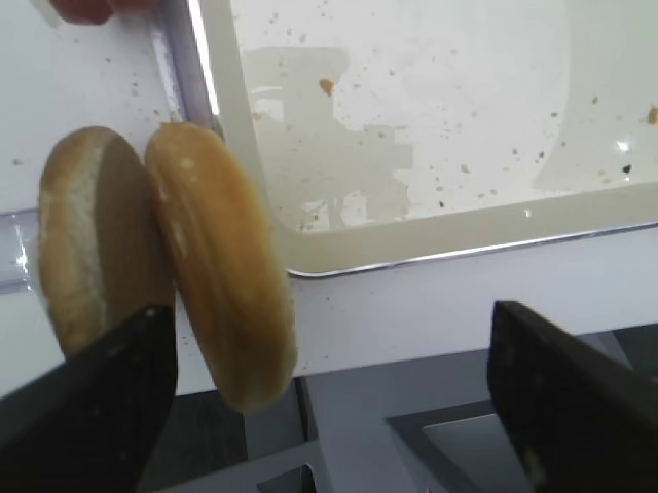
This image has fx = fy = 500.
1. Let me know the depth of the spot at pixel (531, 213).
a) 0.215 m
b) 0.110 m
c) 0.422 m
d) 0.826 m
a
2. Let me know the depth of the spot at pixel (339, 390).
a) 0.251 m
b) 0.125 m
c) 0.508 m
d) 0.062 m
c
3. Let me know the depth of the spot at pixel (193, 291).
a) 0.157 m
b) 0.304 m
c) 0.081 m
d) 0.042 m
a
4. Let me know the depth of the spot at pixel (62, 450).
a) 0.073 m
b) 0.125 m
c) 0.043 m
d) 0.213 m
a
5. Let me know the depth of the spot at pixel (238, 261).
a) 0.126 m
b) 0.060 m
a
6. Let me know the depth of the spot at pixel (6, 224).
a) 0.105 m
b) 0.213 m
b
